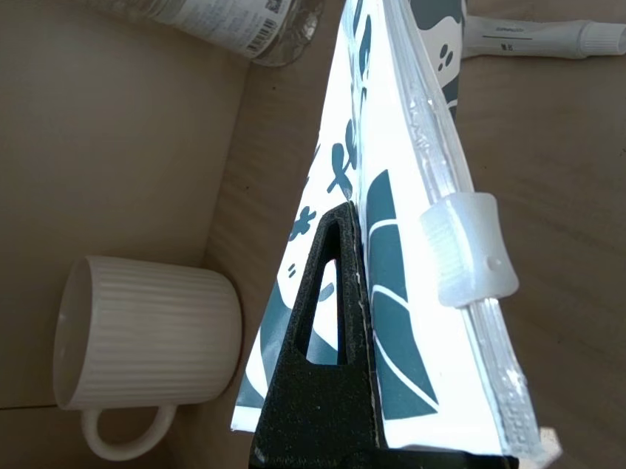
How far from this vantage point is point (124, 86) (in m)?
0.33

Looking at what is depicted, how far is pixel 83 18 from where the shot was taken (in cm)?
30.5

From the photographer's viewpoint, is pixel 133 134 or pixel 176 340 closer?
pixel 176 340

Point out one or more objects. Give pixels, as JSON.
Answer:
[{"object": "zip slider", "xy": [470, 247]}, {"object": "bag", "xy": [403, 273]}]

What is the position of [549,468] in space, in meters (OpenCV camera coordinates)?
(0.076, 0.075, 0.152)

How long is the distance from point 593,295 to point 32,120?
31.9cm

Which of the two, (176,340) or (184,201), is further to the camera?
(184,201)

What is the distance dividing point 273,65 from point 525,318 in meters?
0.23

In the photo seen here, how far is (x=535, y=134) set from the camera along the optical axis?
0.17 metres

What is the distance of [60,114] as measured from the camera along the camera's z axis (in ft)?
1.02

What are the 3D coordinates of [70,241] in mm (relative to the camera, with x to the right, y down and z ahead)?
(-164, 5, 328)

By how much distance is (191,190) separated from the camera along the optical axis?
0.36 m

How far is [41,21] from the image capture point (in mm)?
293

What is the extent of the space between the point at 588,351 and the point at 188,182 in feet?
0.94

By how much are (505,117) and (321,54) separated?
0.14 metres

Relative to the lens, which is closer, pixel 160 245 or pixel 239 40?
pixel 239 40

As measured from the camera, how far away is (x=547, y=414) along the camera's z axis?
154 mm

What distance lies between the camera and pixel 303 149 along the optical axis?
28.7cm
